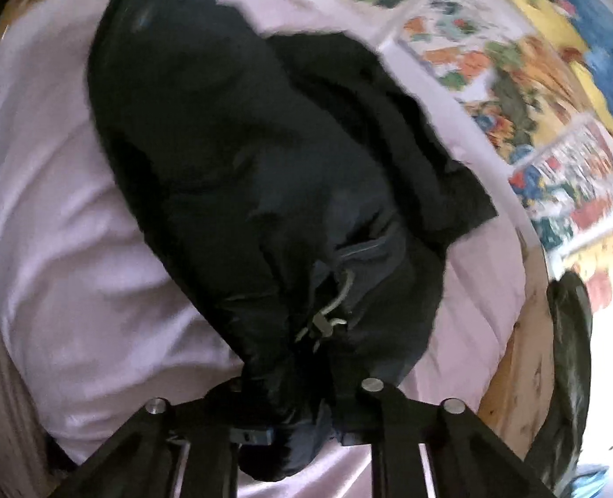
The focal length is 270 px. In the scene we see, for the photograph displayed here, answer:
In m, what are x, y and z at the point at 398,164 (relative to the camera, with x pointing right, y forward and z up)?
(0.119, 0.326, 0.111)

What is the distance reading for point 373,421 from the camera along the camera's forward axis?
0.062 m

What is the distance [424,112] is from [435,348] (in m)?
0.380

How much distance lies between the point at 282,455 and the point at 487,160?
0.823m

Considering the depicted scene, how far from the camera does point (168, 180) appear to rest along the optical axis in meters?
0.114

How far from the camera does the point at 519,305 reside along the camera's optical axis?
0.354 m

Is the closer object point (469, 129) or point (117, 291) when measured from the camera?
point (117, 291)

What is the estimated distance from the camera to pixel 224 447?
5.0 cm

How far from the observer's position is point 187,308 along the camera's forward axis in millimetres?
128

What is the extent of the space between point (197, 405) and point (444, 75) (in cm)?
85.8

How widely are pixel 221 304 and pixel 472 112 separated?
0.808 metres

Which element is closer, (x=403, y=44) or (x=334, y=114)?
(x=334, y=114)

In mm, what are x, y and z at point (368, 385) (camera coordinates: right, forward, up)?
(19, 73, -41)

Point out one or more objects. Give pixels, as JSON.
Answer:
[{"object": "toggle", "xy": [323, 321]}, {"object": "lilac cover", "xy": [57, 229]}]

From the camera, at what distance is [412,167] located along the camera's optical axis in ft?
1.107

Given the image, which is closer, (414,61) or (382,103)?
(382,103)

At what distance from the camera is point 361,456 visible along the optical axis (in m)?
0.121

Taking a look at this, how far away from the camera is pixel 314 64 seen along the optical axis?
0.361 m
